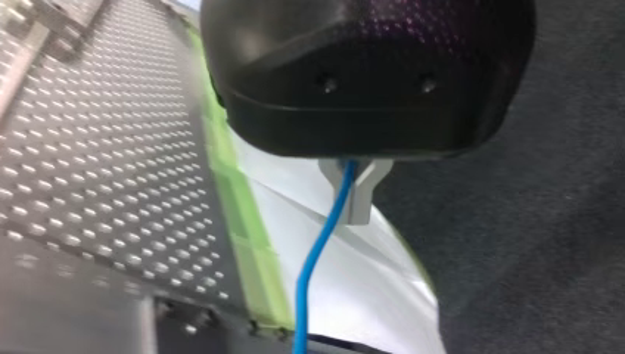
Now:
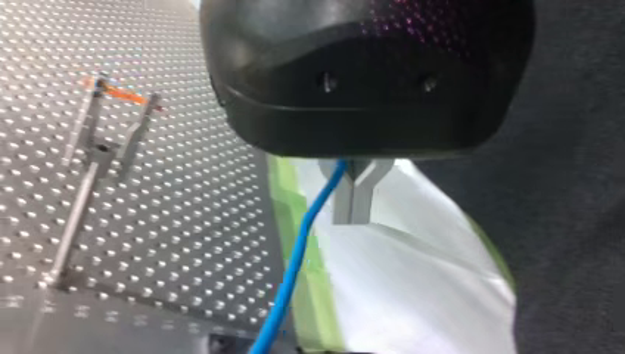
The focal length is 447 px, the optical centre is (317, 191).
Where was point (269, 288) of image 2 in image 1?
[215, 257]
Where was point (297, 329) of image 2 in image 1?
[248, 303]
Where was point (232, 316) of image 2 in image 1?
[176, 281]
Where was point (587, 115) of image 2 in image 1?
[503, 131]
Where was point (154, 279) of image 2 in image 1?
[79, 226]
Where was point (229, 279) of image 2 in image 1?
[171, 242]
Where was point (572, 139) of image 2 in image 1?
[490, 152]
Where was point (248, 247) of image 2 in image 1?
[190, 212]
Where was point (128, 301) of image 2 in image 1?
[49, 247]
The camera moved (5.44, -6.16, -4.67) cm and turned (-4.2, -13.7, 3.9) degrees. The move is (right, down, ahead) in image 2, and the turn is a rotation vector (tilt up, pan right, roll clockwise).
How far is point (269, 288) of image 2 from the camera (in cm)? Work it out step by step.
Same point in image 1: (215, 257)
Lens distortion: small
Without the rotation = (215, 257) rotated by (4.2, 13.7, -3.9) degrees = (327, 225)
Disparity in y = 225 - 288 = -63 px
Pixels from centre = 225 - 191 = 34 px
Depth = (focal length * move down - pixels from centre * move ahead) / disparity = (447 * (-6.16) - 34 * (-4.67)) / (-63) = (-2753.52 - (-158.78)) / (-63) = -2594.74 / (-63) = 41.2 cm
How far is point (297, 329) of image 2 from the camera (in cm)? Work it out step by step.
Same point in image 1: (248, 303)
Lens distortion: small
Without the rotation = (248, 303) rotated by (4.2, 13.7, -3.9) degrees = (362, 269)
Disparity in x = 362 - 297 = 65 px
Pixels from centre = 362 - 317 = 45 px
Depth = (focal length * move right - pixels from centre * move ahead) / disparity = (447 * 5.44 - 45 * (-4.67)) / 65 = (2431.68 - (-210.15)) / 65 = 2641.83 / 65 = 40.6 cm
